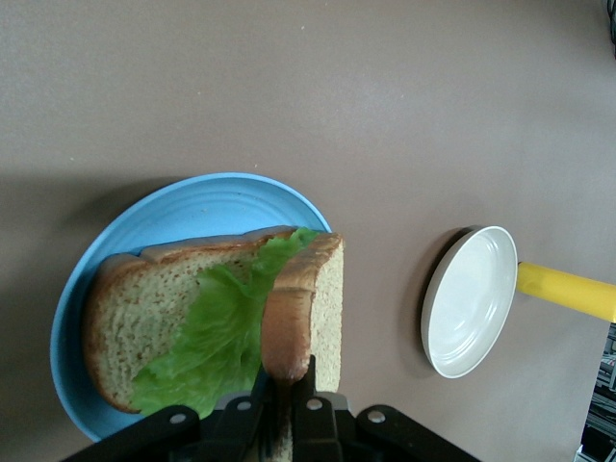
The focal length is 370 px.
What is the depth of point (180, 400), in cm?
23.3
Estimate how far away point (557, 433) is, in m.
0.957
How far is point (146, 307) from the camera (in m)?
0.223
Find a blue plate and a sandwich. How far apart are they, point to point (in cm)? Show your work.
Blue plate: pixel (215, 204), depth ≈ 24.6 cm
Sandwich: pixel (185, 318), depth ≈ 23.7 cm
Difference across the image ≈ 7.5 cm
Depth difference = 24.6 - 23.7 = 0.9 cm
Total distance = √(difference across the image² + depth difference²) = √(7.5² + 0.9²) = 7.6 cm
